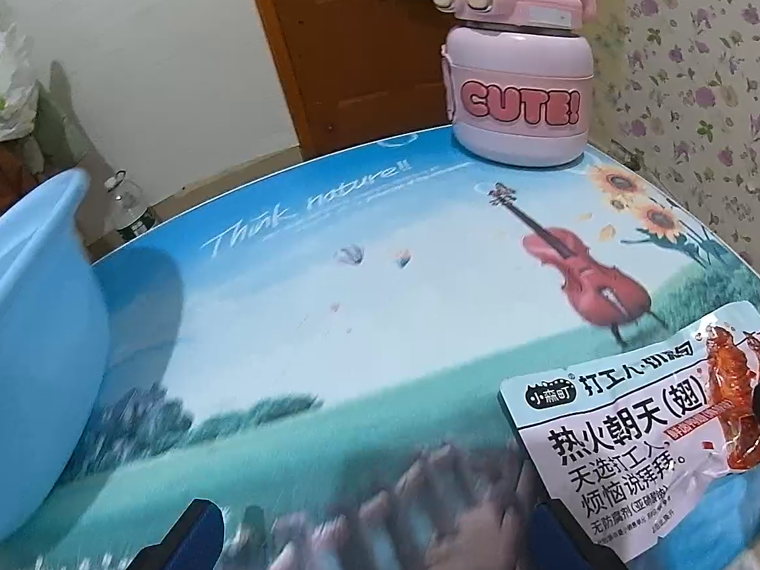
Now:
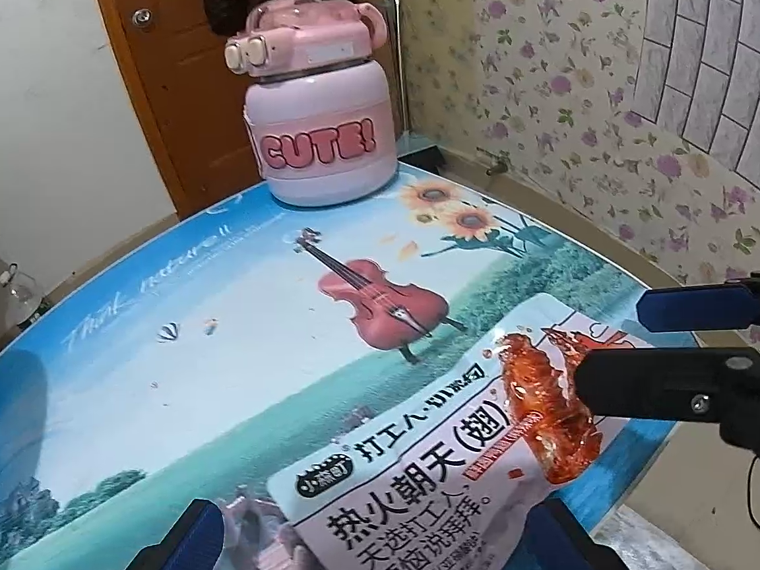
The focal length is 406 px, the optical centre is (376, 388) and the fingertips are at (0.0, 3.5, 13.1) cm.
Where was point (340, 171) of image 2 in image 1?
[541, 135]
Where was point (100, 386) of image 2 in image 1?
[254, 298]
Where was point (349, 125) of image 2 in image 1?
[560, 93]
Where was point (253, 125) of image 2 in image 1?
[456, 67]
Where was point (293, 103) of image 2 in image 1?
[506, 56]
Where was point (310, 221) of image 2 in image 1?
[501, 177]
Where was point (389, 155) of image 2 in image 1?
[585, 132]
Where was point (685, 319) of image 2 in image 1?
out of view
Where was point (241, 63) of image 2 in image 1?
[452, 2]
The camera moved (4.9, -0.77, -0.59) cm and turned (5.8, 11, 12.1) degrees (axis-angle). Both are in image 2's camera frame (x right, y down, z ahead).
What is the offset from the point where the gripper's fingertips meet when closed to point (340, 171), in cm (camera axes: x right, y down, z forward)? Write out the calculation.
Match in image 1: (541, 135)
Lens distortion: too large to triangulate
Depth ≈ 23.9 cm
Right of the camera ≈ -2.4 cm
Down from the camera ≈ -14.3 cm
From the fingertips = (right, down, depth) − fingertips = (-2.4, -14.3, 23.9) − (0.0, 3.5, 13.1) = (-2.4, -17.8, 10.8) cm
Would closing now pinch that exact spot? no
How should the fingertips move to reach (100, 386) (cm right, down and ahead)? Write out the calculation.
Match in image 1: (254, 298)
Lens distortion: too large to triangulate
Depth ≈ 17.9 cm
Right of the camera ≈ -14.6 cm
Down from the camera ≈ -0.1 cm
From the fingertips = (right, down, depth) − fingertips = (-14.6, -0.1, 17.9) − (0.0, 3.5, 13.1) = (-14.6, -3.6, 4.8) cm
Would closing now pinch that exact spot? no
